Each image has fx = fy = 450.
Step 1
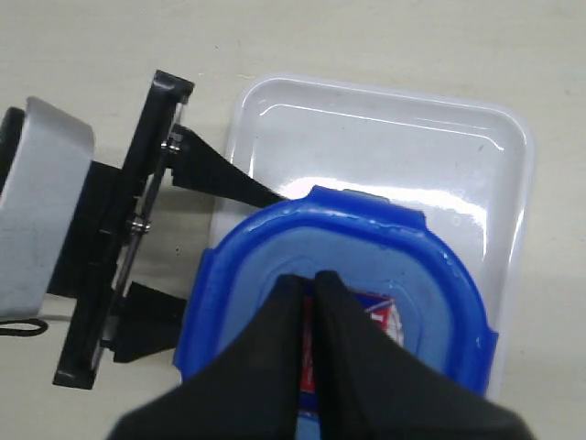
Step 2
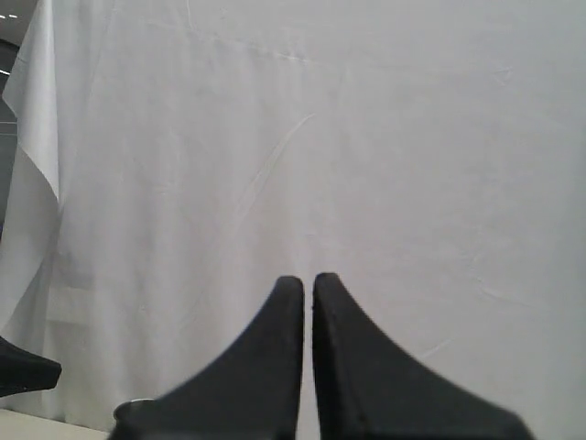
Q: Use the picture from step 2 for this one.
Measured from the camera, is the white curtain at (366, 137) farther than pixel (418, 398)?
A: yes
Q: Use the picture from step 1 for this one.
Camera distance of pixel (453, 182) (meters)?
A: 0.300
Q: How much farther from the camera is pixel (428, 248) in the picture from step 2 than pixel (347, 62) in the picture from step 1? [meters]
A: 0.489
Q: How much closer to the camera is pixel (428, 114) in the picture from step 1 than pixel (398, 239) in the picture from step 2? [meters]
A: 0.510
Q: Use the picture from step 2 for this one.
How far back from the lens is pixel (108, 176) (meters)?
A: 0.912
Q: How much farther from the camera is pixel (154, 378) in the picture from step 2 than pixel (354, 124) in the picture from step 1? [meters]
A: 0.626
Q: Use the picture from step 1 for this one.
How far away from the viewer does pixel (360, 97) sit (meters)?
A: 0.303
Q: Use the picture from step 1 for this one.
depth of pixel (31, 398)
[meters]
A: 0.313
